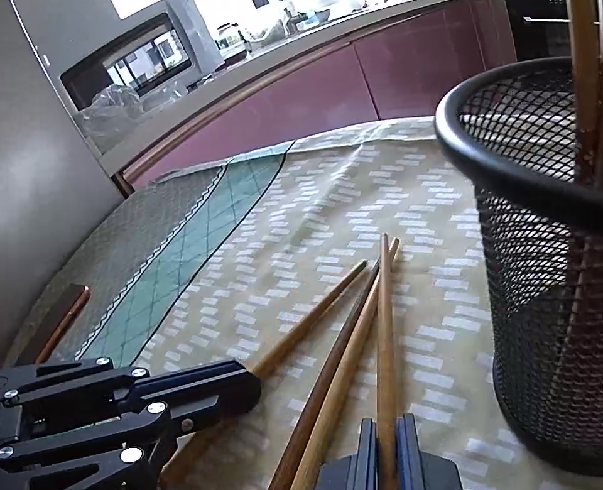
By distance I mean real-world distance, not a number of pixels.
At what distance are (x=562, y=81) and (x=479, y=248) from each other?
0.10 m

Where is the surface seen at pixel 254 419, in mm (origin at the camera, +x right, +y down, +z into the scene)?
(-23, 73, 153)

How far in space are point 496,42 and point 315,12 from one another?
1.05 m

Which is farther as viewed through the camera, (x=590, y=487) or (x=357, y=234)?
(x=357, y=234)

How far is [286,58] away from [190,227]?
2.146 ft

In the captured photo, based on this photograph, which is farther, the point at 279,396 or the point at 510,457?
the point at 279,396

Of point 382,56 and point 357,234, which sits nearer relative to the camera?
point 357,234

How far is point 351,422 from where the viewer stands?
131 mm

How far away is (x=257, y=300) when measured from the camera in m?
0.21

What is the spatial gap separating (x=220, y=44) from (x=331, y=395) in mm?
1514

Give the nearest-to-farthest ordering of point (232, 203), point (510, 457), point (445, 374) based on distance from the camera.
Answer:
1. point (510, 457)
2. point (445, 374)
3. point (232, 203)

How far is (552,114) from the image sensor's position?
8.8 centimetres

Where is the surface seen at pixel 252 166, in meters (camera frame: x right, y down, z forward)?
(-0.048, -0.077, 0.367)

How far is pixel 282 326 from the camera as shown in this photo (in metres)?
0.19

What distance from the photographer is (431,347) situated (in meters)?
0.14

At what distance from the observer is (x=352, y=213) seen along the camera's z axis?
0.798ft

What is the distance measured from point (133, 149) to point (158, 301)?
0.46 meters

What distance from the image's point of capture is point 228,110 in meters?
0.76

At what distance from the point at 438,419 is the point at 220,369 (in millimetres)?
94

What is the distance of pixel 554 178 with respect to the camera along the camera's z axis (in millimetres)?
42

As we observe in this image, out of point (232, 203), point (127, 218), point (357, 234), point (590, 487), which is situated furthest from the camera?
point (127, 218)

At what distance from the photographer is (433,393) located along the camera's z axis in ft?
0.41

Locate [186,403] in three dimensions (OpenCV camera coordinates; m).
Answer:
(-0.047, 0.059, 0.138)
